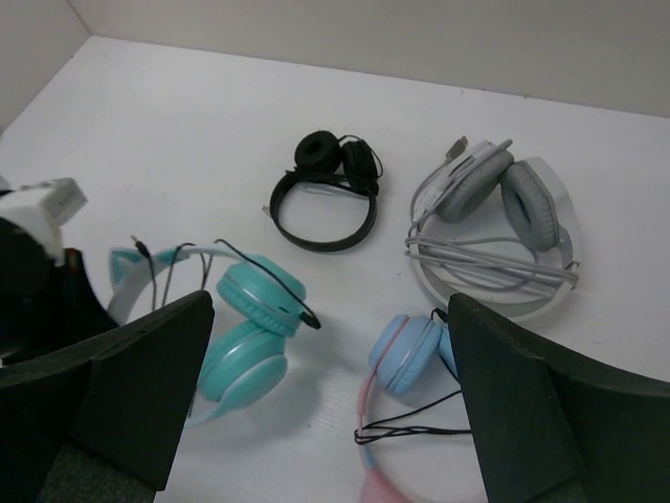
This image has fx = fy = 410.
For the fingertips to be even with the grey-white headset located at x=513, y=271, the arm must advance 22.3 centimetres.
The sideways correction needed to align the end effector with the grey-white headset located at x=513, y=271 is 21.3 centimetres to the right.
